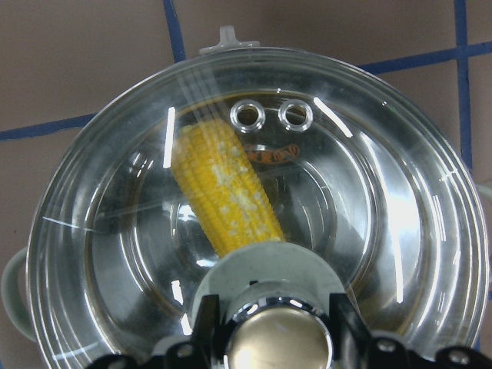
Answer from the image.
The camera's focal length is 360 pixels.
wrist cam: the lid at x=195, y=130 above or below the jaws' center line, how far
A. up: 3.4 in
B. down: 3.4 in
A. up: 3.4 in
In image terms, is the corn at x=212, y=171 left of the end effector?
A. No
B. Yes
B. Yes
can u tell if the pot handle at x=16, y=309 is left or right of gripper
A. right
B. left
B. left
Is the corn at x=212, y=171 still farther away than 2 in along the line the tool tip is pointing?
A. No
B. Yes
B. Yes
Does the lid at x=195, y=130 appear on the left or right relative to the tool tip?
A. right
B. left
B. left
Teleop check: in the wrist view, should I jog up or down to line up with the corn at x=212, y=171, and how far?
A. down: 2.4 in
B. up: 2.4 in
B. up: 2.4 in
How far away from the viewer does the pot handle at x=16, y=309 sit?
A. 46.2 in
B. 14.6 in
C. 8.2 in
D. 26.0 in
C. 8.2 in
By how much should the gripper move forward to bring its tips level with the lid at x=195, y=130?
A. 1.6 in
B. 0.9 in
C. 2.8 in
C. 2.8 in
